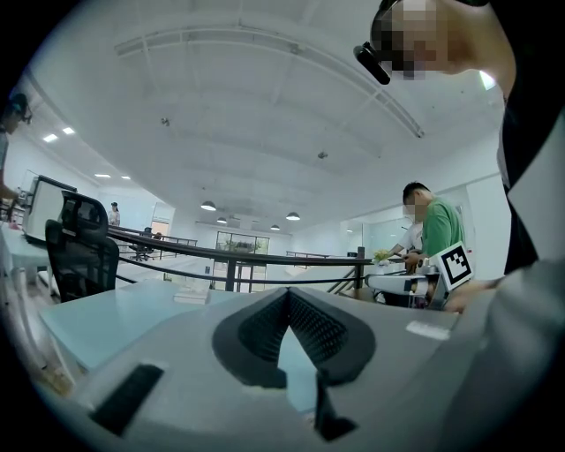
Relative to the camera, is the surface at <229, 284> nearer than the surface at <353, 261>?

yes

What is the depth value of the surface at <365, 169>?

about 353 cm

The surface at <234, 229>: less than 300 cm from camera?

no

